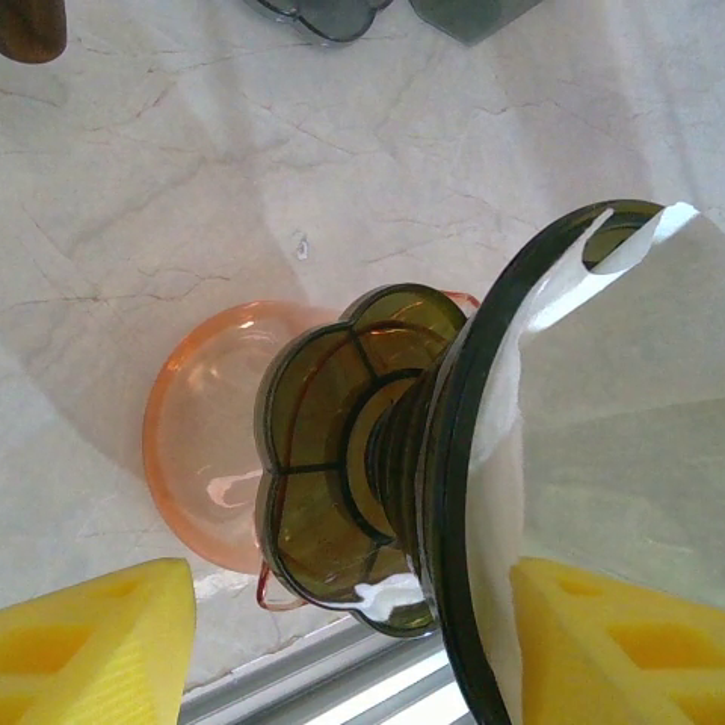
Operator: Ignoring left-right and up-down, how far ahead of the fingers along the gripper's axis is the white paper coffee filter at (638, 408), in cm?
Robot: ~4.0 cm
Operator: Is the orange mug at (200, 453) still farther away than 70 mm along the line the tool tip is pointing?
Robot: Yes
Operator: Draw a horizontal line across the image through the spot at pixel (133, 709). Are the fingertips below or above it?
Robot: Above
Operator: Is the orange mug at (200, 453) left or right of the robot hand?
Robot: Left
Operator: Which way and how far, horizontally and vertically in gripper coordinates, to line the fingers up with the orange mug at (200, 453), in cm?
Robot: Left by 5.4 cm, then down by 5.7 cm
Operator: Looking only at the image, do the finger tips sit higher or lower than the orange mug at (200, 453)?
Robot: Lower
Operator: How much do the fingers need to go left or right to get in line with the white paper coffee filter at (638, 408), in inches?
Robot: Right by 2.4 in
